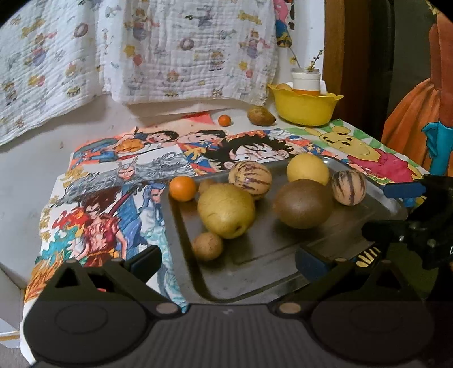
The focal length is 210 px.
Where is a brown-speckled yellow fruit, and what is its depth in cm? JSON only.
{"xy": [252, 177], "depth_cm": 24.3}
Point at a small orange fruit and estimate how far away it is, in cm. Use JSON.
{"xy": [183, 187], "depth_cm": 25.6}
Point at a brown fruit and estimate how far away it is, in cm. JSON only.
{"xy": [302, 203], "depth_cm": 20.2}
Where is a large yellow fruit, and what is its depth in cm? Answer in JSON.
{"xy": [309, 166], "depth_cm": 25.3}
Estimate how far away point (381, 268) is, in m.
0.07
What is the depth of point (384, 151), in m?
0.43
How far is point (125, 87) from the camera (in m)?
0.36
